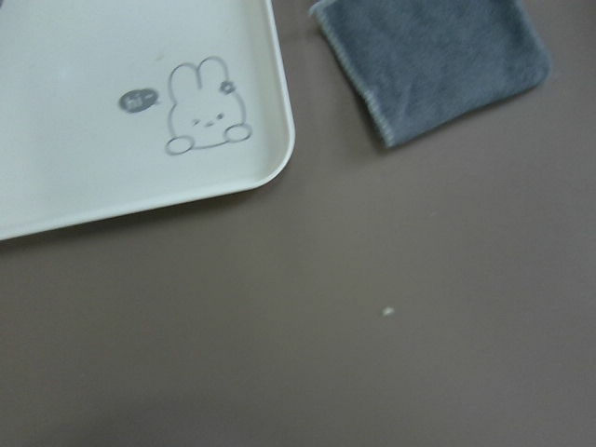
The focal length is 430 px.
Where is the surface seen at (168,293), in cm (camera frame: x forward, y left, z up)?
(29.4, 8.9, -4.9)

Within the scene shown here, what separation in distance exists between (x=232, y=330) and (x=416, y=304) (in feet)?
0.408

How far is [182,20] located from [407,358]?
282mm

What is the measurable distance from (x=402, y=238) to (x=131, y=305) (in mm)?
190

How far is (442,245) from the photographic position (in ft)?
0.947

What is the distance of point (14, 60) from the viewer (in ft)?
1.022

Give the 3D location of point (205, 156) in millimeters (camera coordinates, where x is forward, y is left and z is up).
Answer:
(299, 65, 45)

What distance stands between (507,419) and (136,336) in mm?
250

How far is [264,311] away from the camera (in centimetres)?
29.0

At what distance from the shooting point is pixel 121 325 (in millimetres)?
294

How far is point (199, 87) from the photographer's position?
0.303 meters

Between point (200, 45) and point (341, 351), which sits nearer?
point (341, 351)

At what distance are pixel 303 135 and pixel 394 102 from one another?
0.064 m

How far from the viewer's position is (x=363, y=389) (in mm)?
282

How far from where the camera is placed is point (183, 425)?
28.6 cm

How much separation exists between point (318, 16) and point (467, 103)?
4.62 inches

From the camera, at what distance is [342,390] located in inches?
11.14

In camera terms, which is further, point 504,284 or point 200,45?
point 200,45

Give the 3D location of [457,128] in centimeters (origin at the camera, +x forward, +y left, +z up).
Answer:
(29.4, -10.8, 6.4)

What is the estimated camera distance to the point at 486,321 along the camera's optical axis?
284 millimetres
